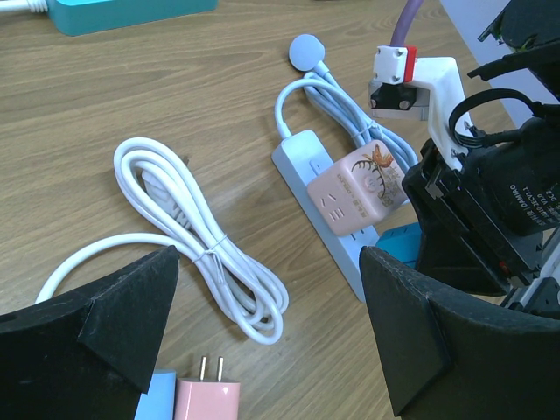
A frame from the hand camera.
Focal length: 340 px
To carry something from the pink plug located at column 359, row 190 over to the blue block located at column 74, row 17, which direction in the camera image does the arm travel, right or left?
left
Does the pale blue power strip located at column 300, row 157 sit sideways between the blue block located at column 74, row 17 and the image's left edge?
no
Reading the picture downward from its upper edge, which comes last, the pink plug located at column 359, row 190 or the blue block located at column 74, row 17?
the pink plug
